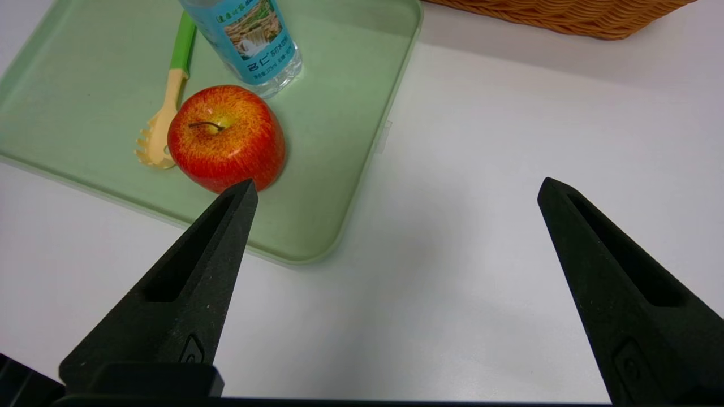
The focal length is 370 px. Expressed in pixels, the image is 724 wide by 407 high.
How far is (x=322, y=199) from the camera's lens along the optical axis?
0.296 metres

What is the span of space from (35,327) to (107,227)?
0.305ft

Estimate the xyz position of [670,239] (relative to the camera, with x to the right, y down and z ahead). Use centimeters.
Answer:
(21.7, 2.4, 25.8)

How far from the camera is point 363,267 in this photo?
0.912 ft

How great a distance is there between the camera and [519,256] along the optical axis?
26.7cm

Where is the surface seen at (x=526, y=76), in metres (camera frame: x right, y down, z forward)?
(0.137, -0.110, 0.310)

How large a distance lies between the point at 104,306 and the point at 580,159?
0.394 m

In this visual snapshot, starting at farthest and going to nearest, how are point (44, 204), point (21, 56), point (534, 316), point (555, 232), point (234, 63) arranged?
point (21, 56) > point (44, 204) > point (234, 63) > point (534, 316) > point (555, 232)

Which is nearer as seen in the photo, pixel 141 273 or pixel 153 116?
pixel 141 273

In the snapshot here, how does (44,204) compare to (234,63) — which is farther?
(44,204)

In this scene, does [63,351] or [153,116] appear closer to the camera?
[63,351]

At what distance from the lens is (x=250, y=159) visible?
0.814ft

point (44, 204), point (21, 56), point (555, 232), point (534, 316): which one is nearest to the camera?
point (555, 232)

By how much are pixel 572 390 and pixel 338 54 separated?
1.051ft

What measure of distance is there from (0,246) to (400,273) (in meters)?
0.349

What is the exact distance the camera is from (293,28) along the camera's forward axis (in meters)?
0.350

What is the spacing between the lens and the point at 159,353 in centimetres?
6.3

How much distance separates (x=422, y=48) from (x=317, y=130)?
12.1 cm

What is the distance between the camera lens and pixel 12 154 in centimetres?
34.5

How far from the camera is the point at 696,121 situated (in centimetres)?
28.2

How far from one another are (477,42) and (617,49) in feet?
0.380

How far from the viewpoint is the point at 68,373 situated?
0.058 meters

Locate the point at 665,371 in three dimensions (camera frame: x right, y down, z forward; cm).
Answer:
(5.1, 2.8, 6.1)
